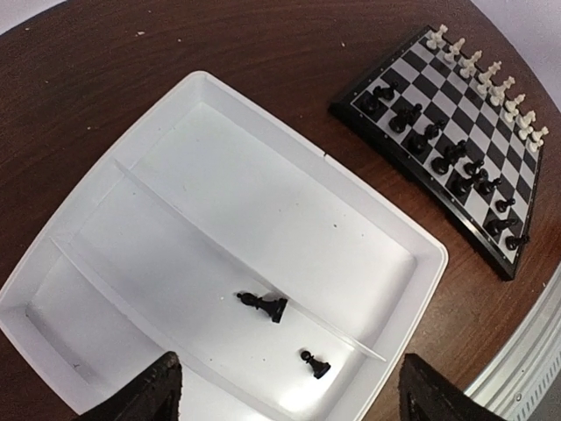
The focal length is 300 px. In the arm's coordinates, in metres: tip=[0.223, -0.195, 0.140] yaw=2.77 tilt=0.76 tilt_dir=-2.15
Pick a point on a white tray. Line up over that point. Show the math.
White tray: at (211, 203)
Where the gripper would land: (259, 340)
Error right in the image ≈ -0.041 m
Error up in the image ≈ 0.106 m
Image right, in the arm's axes = (cos(yaw), sin(yaw)) = (cos(2.77), sin(2.77)) = (-0.932, 0.363)
Image up, in the arm's axes = (-sin(yaw), cos(yaw)) = (-0.363, -0.932)
Move = error right × image right + error up × image up = -0.041 × (-0.932, 0.363) + 0.106 × (-0.363, -0.932) = (0.000, -0.114) m
New position = tip + move = (0.223, -0.195) + (0.000, -0.114) = (0.223, -0.309) m
Length of the move = √(0.000² + (-0.114)²) = 0.114 m
Lined up to begin with (within 0.02 m)? 0.114 ≥ 0.02, so no
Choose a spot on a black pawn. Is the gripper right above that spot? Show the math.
Black pawn: at (320, 367)
Where the gripper would land: (259, 340)
Error right in the image ≈ 0.046 m
Error up in the image ≈ -0.022 m
Image right, in the arm's axes = (cos(yaw), sin(yaw)) = (cos(2.77), sin(2.77)) = (-0.932, 0.363)
Image up, in the arm's axes = (-sin(yaw), cos(yaw)) = (-0.363, -0.932)
Move = error right × image right + error up × image up = 0.046 × (-0.932, 0.363) + (-0.022) × (-0.363, -0.932) = (-0.035, 0.037) m
New position = tip + move = (0.223, -0.195) + (-0.035, 0.037) = (0.188, -0.158) m
Length of the move = √((-0.035)² + 0.037²) = 0.051 m
Lined up (within 0.02 m)? 0.051 ≥ 0.02, so no
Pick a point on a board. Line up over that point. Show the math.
Board: at (429, 81)
Where the gripper would land: (259, 340)
Error right in the image ≈ 0.200 m
Error up in the image ≈ 0.286 m
Image right, in the arm's axes = (cos(yaw), sin(yaw)) = (cos(2.77), sin(2.77)) = (-0.932, 0.363)
Image up, in the arm's axes = (-sin(yaw), cos(yaw)) = (-0.363, -0.932)
Move = error right × image right + error up × image up = 0.200 × (-0.932, 0.363) + 0.286 × (-0.363, -0.932) = (-0.290, -0.194) m
New position = tip + move = (0.223, -0.195) + (-0.290, -0.194) = (-0.067, -0.389) m
Length of the move = √((-0.290)² + (-0.194)²) = 0.349 m
Lined up to begin with (within 0.02 m)? 0.349 ≥ 0.02, so no
